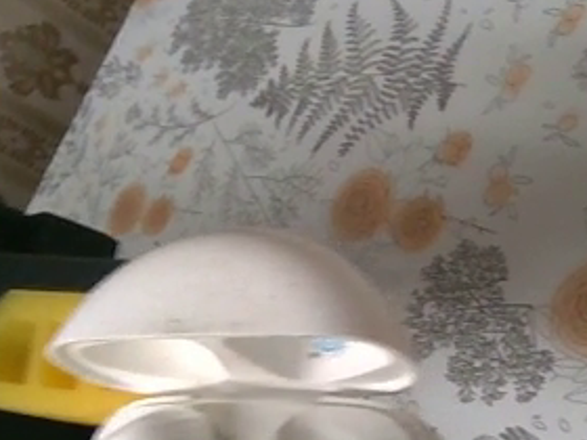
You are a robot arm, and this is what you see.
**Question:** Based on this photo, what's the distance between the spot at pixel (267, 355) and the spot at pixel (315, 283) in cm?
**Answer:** 1.2 cm.

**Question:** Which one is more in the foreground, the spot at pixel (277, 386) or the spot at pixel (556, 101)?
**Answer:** The spot at pixel (277, 386).

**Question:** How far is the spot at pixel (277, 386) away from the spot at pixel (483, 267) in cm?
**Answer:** 26.0 cm.

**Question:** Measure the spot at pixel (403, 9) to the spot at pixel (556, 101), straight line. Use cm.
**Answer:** 13.2 cm.

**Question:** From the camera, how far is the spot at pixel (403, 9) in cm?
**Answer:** 46.0 cm.

